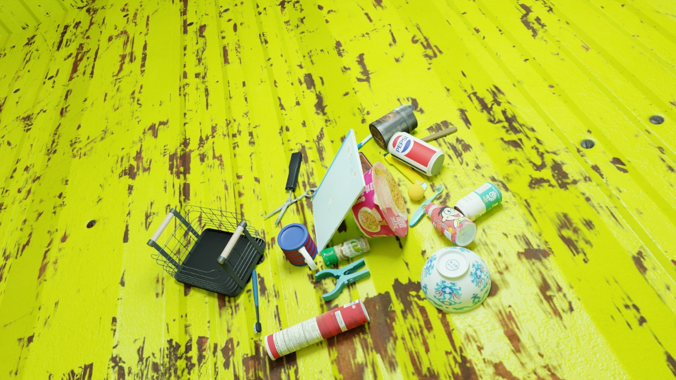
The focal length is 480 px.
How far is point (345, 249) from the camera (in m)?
1.093
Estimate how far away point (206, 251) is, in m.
1.100
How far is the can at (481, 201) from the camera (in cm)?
109.1
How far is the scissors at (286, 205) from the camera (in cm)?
127.2
